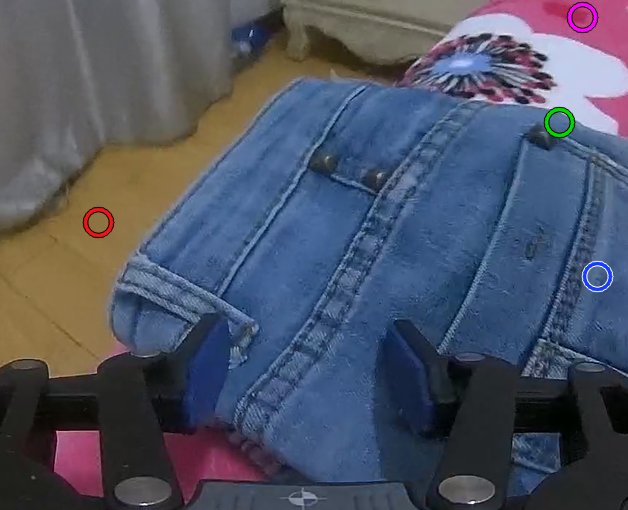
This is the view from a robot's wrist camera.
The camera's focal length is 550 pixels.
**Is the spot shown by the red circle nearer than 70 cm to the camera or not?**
no

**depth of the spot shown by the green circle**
19.1 cm

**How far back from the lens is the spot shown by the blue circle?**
15.5 cm

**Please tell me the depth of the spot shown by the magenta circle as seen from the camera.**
43.9 cm

